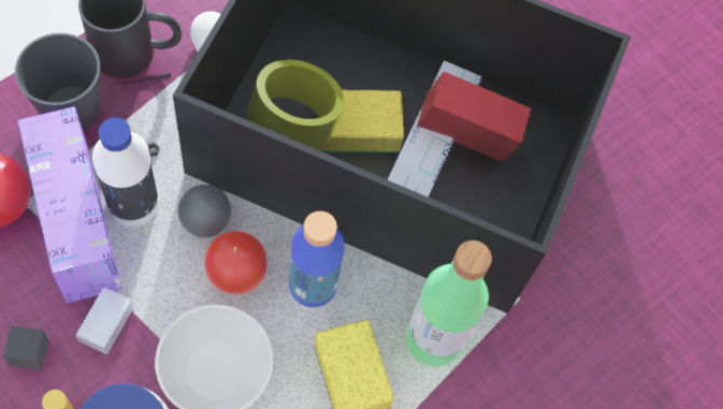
- Work out whether the mug at (117, 12) or the surface at (111, 175) is the more distant one.
= mug at (117, 12)
- I'd like to know which is nearer the camera: the sponge at (353, 371) or the surface at (33, 25).
= sponge at (353, 371)
- Quick one: the surface at (179, 96) or the surface at (8, 43), which is farther out from the camera?
= surface at (8, 43)
- From the camera, how far is the block at (474, 116)? Measure in cm. Number only.
= 114.4
- What is the distance between the camera and the surface at (379, 55)? Measure in cm. Number only.
= 126.6
- I need to know: is the surface at (428, 310) over 50 cm from the camera? Write 1 for yes and 0 for no.
= 1
- Depth estimate for the surface at (608, 58), please. Measure in cm. Number only.
= 113.7
